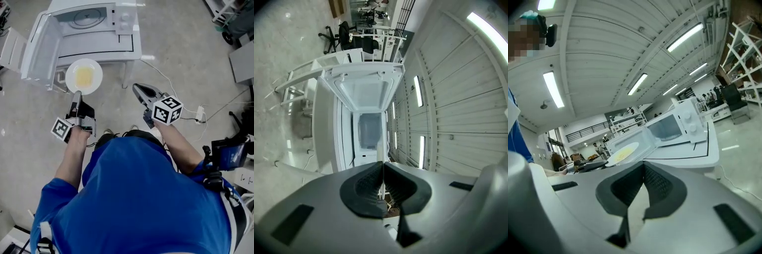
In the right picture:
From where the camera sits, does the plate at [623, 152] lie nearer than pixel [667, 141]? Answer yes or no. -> yes
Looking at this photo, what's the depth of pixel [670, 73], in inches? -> I'd say 105.7 inches.
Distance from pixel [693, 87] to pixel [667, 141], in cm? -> They're about 499.4 centimeters apart.
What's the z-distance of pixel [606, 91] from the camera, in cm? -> It's roughly 260.1 centimeters from the lens.
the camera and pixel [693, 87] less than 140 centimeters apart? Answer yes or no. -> no
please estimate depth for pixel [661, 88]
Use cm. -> Close to 389.2 centimeters.
